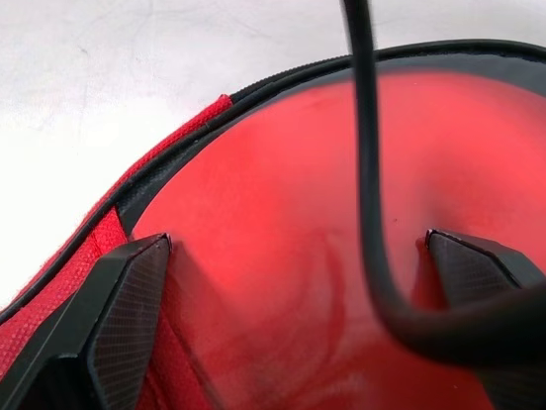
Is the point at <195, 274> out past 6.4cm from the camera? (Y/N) Y.
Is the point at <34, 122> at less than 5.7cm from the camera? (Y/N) N.
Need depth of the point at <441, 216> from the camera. Estimated at 10.8cm.
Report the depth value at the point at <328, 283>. It's about 9.8cm away.
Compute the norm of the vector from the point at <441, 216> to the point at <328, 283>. ~3.7cm
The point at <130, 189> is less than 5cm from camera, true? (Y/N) N.
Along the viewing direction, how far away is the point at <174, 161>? It's 11.7cm away.
